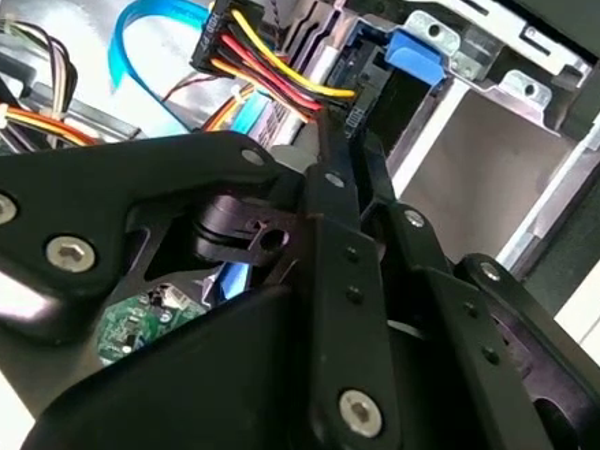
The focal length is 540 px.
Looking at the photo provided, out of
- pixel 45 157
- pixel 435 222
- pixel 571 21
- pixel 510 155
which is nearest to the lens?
pixel 45 157

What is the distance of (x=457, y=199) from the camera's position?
253 millimetres

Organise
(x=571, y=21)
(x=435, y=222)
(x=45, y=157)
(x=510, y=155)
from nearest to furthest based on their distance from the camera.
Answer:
1. (x=45, y=157)
2. (x=571, y=21)
3. (x=510, y=155)
4. (x=435, y=222)

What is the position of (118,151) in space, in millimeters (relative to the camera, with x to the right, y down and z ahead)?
(-31, -13, 93)

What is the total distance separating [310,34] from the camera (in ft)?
0.678

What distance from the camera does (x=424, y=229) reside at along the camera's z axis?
0.404ft

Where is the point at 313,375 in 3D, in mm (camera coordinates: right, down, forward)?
(2, 19, 68)

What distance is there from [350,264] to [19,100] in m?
0.263

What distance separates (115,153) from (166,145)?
0.45 inches

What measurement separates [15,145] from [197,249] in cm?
15.3

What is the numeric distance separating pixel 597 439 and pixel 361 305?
0.045 m

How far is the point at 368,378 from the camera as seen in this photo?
0.072 metres

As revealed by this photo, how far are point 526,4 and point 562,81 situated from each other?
0.104ft

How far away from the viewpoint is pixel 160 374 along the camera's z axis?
0.068 metres

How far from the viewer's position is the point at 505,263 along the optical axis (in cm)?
17.4

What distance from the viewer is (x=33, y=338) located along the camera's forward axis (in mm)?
70

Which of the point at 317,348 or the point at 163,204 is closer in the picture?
the point at 317,348

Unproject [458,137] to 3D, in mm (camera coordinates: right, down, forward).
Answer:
(80, -44, 271)

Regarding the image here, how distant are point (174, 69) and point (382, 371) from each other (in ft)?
0.849

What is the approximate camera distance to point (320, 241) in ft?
0.308

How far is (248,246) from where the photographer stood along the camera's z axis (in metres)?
0.115

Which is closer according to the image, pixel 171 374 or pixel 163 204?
pixel 171 374

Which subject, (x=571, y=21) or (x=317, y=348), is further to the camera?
(x=571, y=21)
